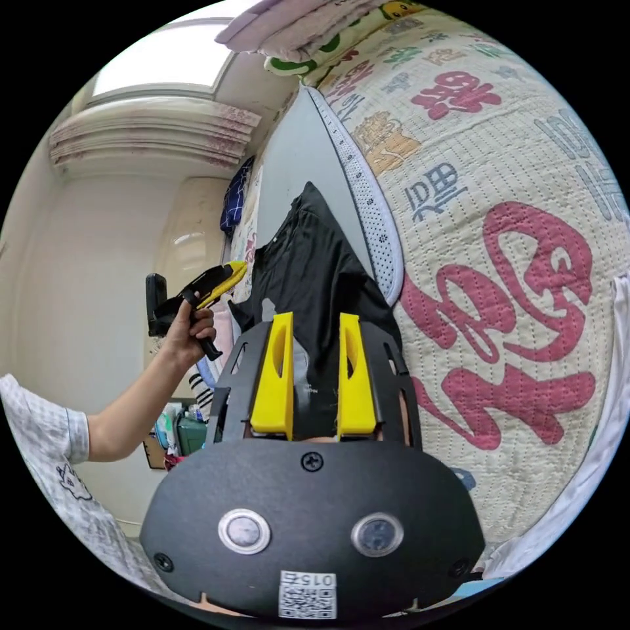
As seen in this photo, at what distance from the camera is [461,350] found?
18.3cm

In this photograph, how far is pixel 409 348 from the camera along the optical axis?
241 millimetres

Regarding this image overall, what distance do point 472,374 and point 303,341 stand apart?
0.334 meters

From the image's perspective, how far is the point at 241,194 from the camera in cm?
151.2

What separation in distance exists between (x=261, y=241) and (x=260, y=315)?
0.346 metres

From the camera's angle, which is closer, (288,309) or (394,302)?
(394,302)

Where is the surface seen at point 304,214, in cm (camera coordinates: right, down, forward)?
(-2.4, -27.2, 43.3)

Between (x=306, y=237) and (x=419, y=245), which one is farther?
(x=306, y=237)

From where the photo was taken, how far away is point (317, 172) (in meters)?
0.418

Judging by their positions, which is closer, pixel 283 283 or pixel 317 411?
pixel 317 411

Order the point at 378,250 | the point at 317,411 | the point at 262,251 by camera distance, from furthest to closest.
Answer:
the point at 262,251 > the point at 317,411 > the point at 378,250

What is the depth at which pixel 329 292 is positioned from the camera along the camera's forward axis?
33.5cm

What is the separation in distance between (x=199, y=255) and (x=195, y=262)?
0.093 metres

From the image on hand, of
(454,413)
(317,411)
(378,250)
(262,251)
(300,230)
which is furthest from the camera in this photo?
(262,251)

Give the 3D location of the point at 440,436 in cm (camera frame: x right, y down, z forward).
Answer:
(17.6, 16.1, 19.0)

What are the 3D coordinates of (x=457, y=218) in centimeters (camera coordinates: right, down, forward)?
(18.3, -13.0, 17.2)

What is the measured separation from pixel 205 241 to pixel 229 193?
0.611 metres

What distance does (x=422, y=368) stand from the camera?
224 mm

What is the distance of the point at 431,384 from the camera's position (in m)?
0.212

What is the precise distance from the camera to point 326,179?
383 millimetres

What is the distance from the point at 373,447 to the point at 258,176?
1.691 metres

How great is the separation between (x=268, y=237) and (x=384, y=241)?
22.26 inches

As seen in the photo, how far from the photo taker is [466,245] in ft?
0.553
